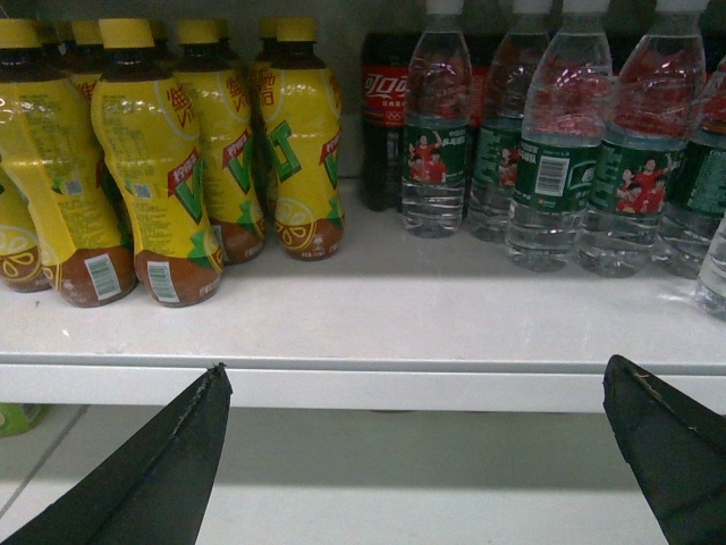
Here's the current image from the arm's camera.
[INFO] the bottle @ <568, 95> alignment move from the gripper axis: right: 144 millimetres, then up: 18 millimetres
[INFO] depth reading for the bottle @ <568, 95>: 347 millimetres
